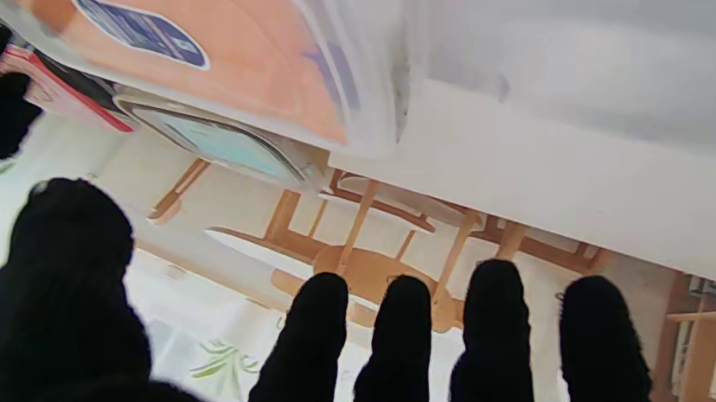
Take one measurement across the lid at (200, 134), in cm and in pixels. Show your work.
Physical span ≈ 16.9 cm
Endpoints: (120, 107), (322, 175)
Apparent span = √((322 − 120)² + (175 − 107)²) = 213 px
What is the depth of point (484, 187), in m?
0.384
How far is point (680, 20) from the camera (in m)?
0.172
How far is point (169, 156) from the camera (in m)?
0.691
